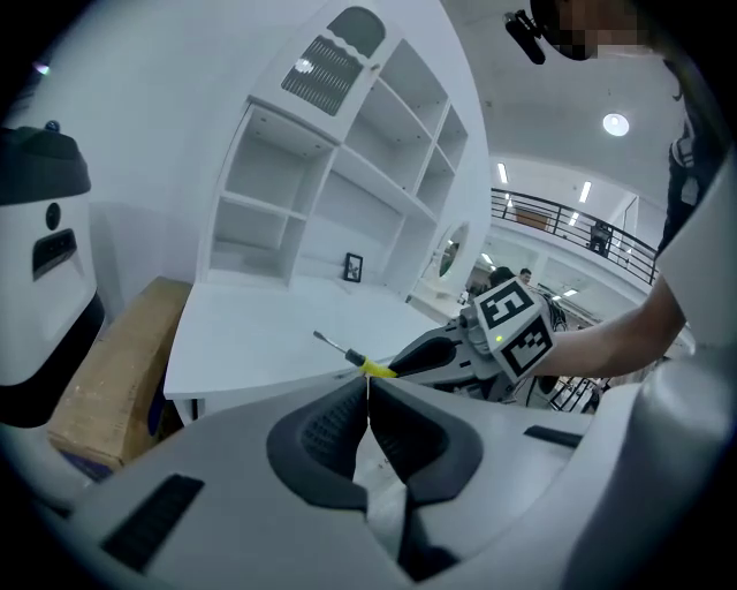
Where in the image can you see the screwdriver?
(361, 364)

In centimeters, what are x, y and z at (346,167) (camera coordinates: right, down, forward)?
(-8.1, -50.7, 61.9)

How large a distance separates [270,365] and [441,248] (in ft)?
5.333

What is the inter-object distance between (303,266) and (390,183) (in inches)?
21.40

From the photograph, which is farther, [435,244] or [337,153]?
[435,244]

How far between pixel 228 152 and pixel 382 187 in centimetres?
60.7

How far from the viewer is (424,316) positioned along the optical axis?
94.1cm

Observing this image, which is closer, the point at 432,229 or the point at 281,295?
the point at 281,295

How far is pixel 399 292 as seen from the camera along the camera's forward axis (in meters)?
1.132

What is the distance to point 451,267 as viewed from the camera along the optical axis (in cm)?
189.2

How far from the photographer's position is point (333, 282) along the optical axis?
883 mm

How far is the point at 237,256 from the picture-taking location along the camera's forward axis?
59.5 cm

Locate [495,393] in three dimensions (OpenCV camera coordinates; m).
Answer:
(0.136, 0.107, 0.143)

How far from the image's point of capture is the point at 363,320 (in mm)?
590

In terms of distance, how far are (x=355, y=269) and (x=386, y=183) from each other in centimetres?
49.6

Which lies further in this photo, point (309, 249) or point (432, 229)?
point (432, 229)

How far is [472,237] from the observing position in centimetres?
191.1

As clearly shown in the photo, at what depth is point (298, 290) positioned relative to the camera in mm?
619
